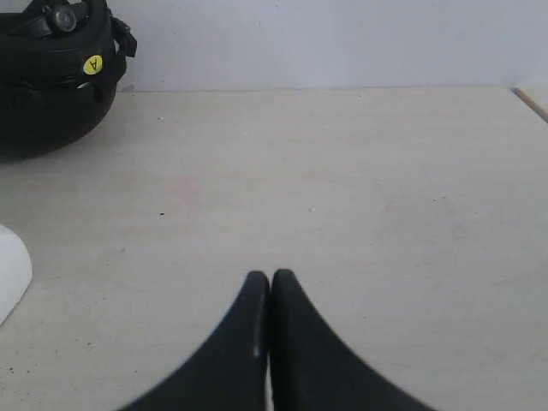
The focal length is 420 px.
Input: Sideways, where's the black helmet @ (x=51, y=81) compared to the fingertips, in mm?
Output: 214 to the left
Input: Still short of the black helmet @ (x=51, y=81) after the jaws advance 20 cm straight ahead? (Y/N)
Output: Y
